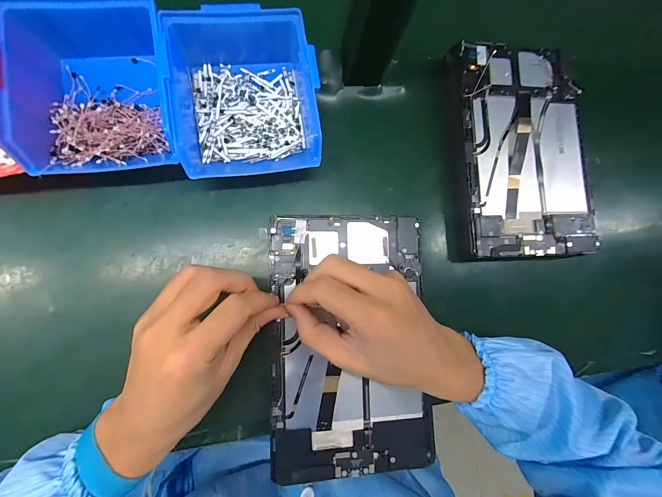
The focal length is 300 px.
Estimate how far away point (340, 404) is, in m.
0.274
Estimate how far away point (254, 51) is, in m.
0.249
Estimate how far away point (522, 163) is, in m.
0.321
